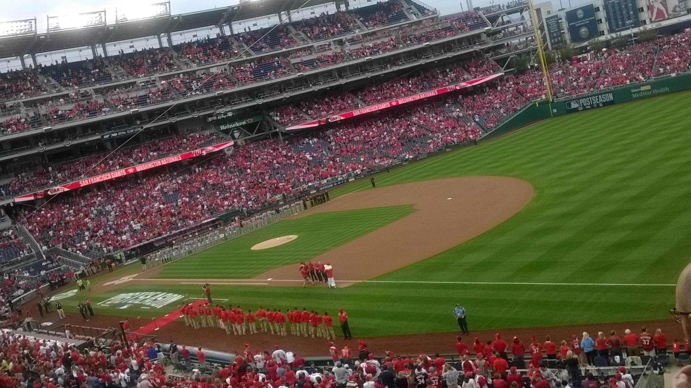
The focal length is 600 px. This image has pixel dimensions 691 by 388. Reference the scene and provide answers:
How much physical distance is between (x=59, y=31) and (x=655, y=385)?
5866 cm

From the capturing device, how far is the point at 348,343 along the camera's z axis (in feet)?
63.7

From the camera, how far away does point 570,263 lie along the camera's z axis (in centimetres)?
1982

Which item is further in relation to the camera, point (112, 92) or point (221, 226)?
point (112, 92)

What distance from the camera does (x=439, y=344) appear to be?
56.6ft

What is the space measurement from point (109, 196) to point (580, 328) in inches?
1807

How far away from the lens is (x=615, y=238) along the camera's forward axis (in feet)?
67.8

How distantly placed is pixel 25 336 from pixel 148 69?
1584 inches

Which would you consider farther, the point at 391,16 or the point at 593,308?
the point at 391,16

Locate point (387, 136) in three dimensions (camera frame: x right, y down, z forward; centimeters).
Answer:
(435, -591, 6160)

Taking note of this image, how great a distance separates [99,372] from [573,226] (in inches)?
696

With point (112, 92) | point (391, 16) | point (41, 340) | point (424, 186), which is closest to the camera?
point (41, 340)

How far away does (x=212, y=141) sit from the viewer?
196ft

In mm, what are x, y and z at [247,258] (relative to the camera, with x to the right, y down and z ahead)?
(-5795, 3833, 35392)

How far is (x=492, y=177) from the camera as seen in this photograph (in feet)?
126

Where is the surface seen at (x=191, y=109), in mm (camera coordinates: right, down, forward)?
(-15977, -8744, 62360)

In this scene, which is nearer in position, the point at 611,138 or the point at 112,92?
the point at 611,138

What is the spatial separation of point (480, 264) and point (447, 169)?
79.8 ft

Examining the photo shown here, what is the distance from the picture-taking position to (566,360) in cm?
1232

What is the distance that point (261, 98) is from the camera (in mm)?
64451

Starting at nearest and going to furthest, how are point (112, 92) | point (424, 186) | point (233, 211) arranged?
1. point (424, 186)
2. point (233, 211)
3. point (112, 92)

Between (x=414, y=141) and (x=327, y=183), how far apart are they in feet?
37.6

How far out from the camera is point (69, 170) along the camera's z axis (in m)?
54.2
